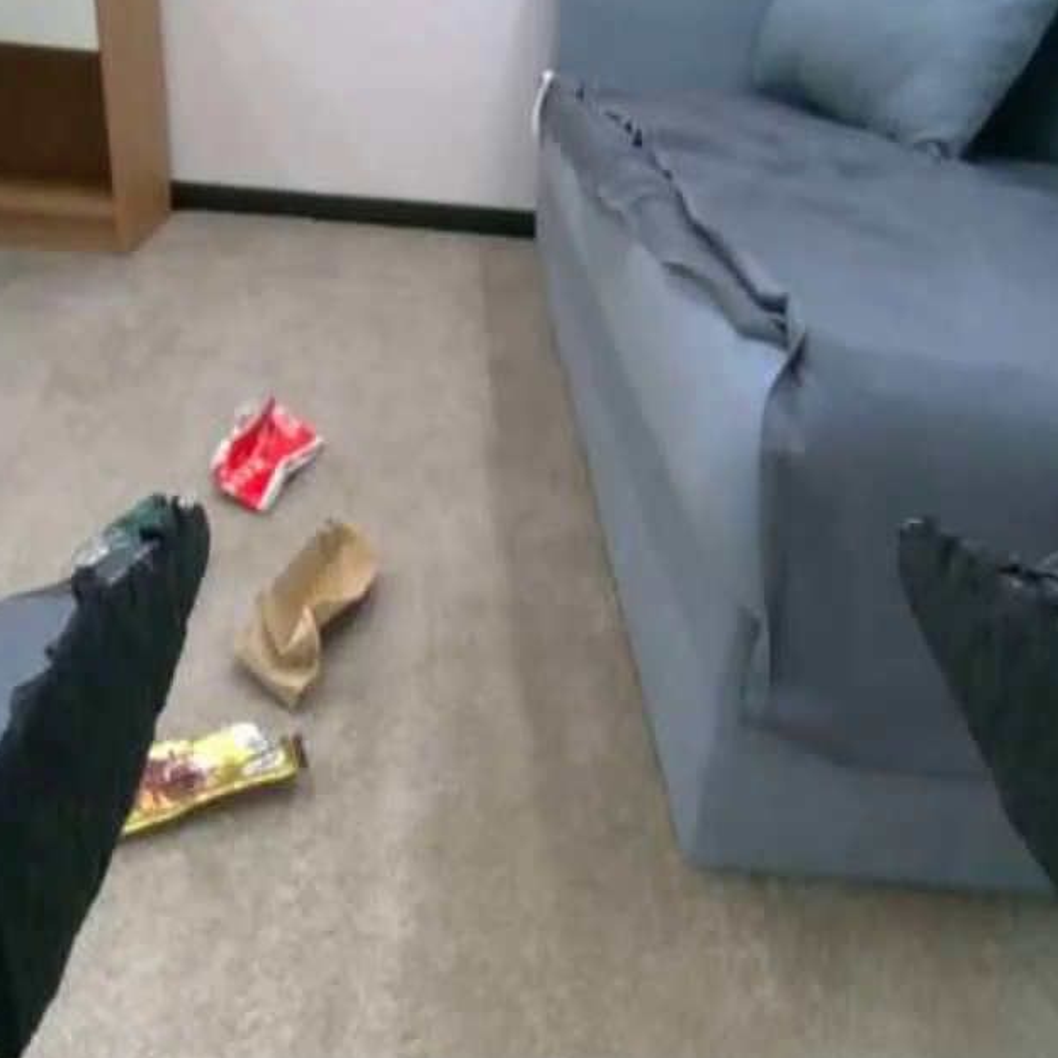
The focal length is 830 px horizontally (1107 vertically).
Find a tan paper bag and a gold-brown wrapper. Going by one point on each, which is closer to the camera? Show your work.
Tan paper bag: pixel (328, 576), depth ~ 78.5 cm
Gold-brown wrapper: pixel (209, 768), depth ~ 62.7 cm
Comparison: 62.7 < 78.5
Closer to the camera: gold-brown wrapper
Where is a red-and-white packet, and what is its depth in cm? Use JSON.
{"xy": [272, 440], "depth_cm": 99.6}
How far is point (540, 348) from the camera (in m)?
1.387
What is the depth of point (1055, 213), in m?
0.810
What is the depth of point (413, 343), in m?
1.353
